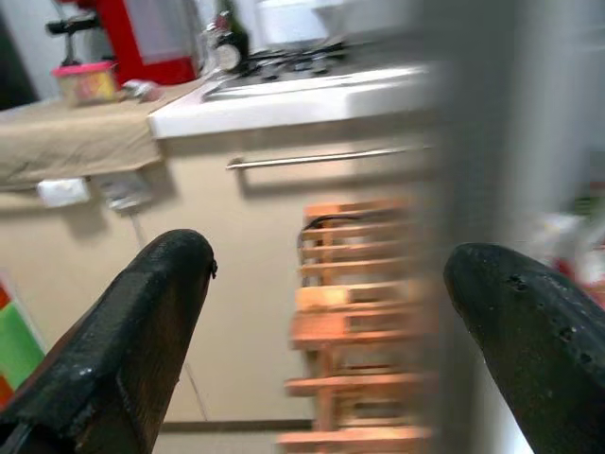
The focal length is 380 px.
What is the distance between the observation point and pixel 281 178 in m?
0.572

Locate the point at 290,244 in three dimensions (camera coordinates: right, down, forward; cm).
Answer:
(-1.6, 3.1, 62.2)

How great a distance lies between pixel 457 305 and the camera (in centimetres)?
9.9

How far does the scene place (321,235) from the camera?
20.03 inches

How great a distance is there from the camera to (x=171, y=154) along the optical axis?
1.906ft

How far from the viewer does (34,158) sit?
1.839 ft

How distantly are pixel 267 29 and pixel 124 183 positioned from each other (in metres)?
0.453

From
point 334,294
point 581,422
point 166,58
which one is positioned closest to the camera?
point 581,422

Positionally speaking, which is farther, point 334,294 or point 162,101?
point 162,101

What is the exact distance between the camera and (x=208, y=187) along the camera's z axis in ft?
1.964

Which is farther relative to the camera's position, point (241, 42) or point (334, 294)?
point (241, 42)

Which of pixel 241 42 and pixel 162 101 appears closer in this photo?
pixel 162 101

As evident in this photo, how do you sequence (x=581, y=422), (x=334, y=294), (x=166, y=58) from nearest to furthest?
(x=581, y=422)
(x=334, y=294)
(x=166, y=58)

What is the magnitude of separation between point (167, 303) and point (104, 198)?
0.616 metres

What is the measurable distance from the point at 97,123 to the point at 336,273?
0.403 meters

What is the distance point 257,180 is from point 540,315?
20.89 inches

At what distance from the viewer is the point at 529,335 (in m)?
0.069

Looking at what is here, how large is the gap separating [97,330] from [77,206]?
0.665 metres

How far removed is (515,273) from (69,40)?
1.102m

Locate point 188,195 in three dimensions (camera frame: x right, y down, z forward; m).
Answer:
(-0.179, -0.049, 0.609)

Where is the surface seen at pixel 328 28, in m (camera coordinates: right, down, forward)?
(0.058, -0.402, 0.771)

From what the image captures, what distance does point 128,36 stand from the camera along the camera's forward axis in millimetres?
818

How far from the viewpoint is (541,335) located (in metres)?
0.066
